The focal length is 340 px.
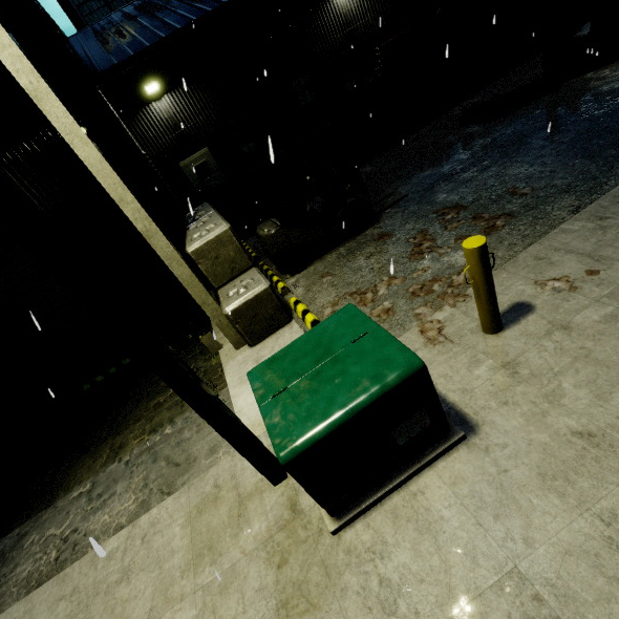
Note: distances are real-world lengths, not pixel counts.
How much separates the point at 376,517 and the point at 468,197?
20.6ft

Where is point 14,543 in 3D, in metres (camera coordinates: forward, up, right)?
(5.74, -4.14, -5.21)

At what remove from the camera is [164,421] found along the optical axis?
6.62m

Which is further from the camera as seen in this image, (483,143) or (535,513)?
(483,143)

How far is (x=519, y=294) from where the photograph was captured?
4.14 meters

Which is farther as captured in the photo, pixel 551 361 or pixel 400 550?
pixel 551 361

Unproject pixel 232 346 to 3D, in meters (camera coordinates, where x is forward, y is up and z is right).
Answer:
(6.76, -0.76, -1.57)

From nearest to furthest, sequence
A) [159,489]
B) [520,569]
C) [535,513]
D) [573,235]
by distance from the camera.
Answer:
[520,569]
[535,513]
[573,235]
[159,489]

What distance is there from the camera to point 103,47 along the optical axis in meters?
10.3

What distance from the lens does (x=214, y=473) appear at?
4105 millimetres

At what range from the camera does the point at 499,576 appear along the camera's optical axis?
7.47ft

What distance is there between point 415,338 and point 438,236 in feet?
9.11

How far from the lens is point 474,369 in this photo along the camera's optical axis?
142 inches

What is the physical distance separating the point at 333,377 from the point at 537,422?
6.03 ft

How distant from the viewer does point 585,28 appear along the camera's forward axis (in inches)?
496

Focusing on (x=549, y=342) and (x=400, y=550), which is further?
(x=549, y=342)

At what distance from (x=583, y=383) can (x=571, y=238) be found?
2.38m

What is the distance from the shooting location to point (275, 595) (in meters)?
2.78

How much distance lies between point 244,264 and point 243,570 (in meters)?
4.99

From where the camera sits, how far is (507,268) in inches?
181

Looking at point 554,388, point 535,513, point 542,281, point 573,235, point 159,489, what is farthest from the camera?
point 159,489

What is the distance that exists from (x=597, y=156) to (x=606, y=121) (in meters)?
1.56

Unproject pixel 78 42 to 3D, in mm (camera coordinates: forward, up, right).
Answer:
(11705, 9141, -7951)
